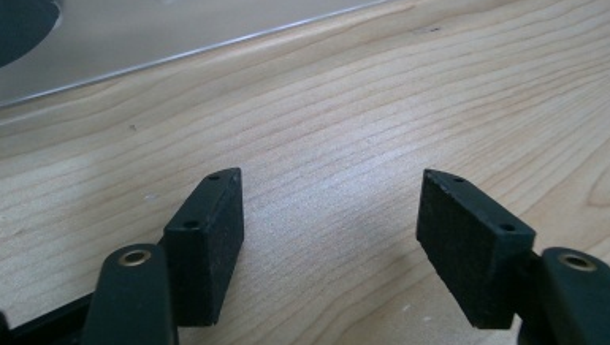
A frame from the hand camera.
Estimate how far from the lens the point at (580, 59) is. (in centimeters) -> 18.4 cm
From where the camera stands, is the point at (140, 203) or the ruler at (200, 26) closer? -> The point at (140, 203)
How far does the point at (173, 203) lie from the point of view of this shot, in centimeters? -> 11.1 cm
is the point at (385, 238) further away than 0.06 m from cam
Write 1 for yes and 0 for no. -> 1
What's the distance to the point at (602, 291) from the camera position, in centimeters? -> 5.5 cm
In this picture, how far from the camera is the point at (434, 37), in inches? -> 7.0 in
